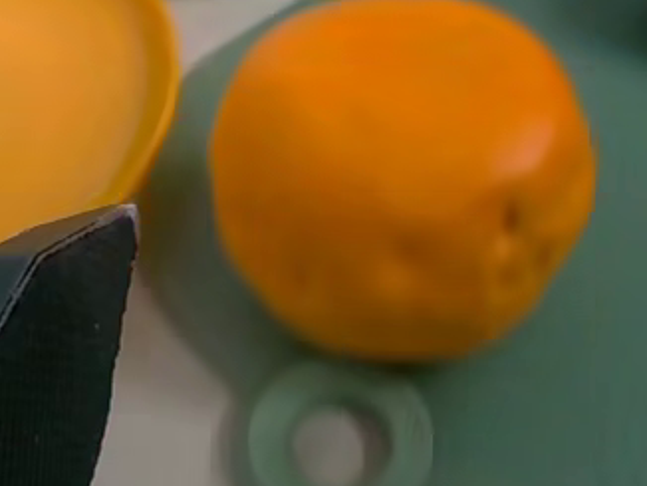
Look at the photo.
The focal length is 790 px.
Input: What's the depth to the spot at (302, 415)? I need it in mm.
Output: 157 mm
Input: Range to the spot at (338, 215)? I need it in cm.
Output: 12.9 cm
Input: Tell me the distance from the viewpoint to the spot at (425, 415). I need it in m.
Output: 0.156 m
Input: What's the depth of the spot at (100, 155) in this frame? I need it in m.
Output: 0.195 m
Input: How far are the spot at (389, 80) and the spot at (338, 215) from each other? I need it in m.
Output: 0.026 m
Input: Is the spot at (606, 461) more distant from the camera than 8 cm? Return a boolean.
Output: True
